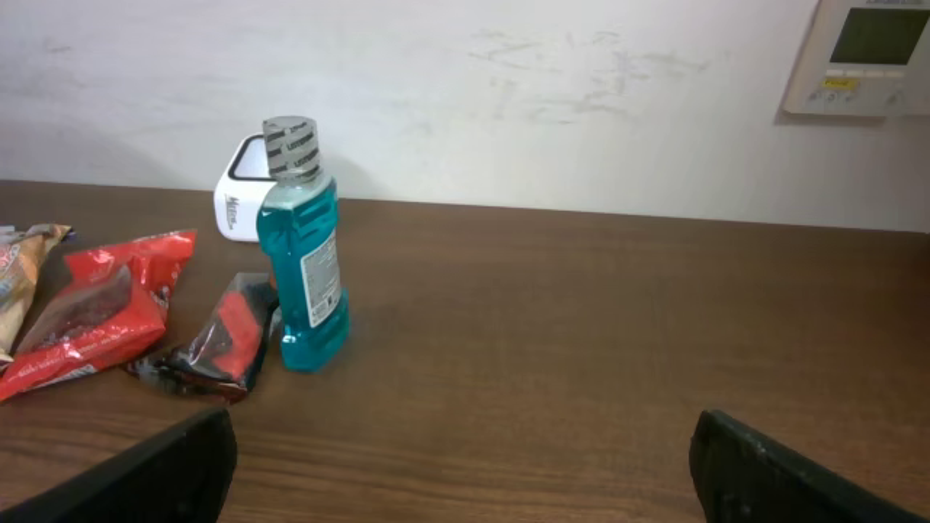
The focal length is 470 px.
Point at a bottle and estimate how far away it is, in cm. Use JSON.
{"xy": [298, 212], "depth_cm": 28.7}
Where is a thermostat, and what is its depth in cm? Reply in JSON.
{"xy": [860, 77], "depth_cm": 51.8}
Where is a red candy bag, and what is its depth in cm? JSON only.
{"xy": [98, 326], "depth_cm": 32.4}
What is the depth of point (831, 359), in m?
0.381
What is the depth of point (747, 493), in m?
0.077
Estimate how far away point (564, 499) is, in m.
0.267
